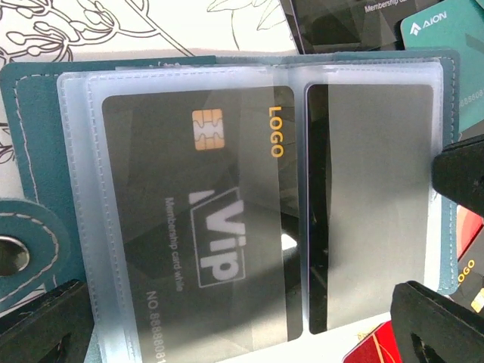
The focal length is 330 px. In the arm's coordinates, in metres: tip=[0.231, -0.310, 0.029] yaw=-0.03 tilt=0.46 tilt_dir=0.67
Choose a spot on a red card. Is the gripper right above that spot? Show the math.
Red card: pixel (370, 347)
Where the gripper would land: (235, 288)
Gap right in the image ≈ 0.068 m
Gap up in the image ≈ -0.048 m
Image right, in the arm's axes = (cos(yaw), sin(yaw)) = (cos(-0.03), sin(-0.03)) = (1.000, -0.030)
Image up, in the arm's axes = (-sin(yaw), cos(yaw)) = (0.030, 1.000)
Move = gap right × image right + gap up × image up = 0.068 × (1.000, -0.030) + (-0.048) × (0.030, 1.000) = (0.067, -0.050) m
Goal = tip + move = (0.231, -0.310) + (0.067, -0.050) = (0.298, -0.360) m
Distance to move = √(0.067² + (-0.050)²) = 0.084 m
Lined up (within 0.02 m)? 0.084 ≥ 0.02, so no
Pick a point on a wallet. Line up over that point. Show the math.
Wallet: pixel (96, 228)
Where the gripper would land: (235, 288)
Gap right in the image ≈ -0.038 m
Gap up in the image ≈ 0.023 m
Image right, in the arm's axes = (cos(yaw), sin(yaw)) = (cos(-0.03), sin(-0.03)) = (1.000, -0.030)
Image up, in the arm's axes = (-sin(yaw), cos(yaw)) = (0.030, 1.000)
Move = gap right × image right + gap up × image up = -0.038 × (1.000, -0.030) + 0.023 × (0.030, 1.000) = (-0.037, 0.024) m
Goal = tip + move = (0.231, -0.310) + (-0.037, 0.024) = (0.194, -0.286) m
Distance to move = √((-0.037)² + 0.024²) = 0.044 m
Lined up to begin with (within 0.02 m)? 0.044 ≥ 0.02, so no
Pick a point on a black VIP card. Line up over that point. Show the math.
Black VIP card: pixel (201, 143)
Where the gripper would land: (235, 288)
Gap right in the image ≈ -0.009 m
Gap up in the image ≈ 0.045 m
Image right, in the arm's axes = (cos(yaw), sin(yaw)) = (cos(-0.03), sin(-0.03)) = (1.000, -0.030)
Image up, in the arm's axes = (-sin(yaw), cos(yaw)) = (0.030, 1.000)
Move = gap right × image right + gap up × image up = -0.009 × (1.000, -0.030) + 0.045 × (0.030, 1.000) = (-0.008, 0.045) m
Goal = tip + move = (0.231, -0.310) + (-0.008, 0.045) = (0.223, -0.265) m
Distance to move = √((-0.008)² + 0.045²) = 0.046 m
Lined up to begin with (within 0.02 m)? 0.046 ≥ 0.02, so no
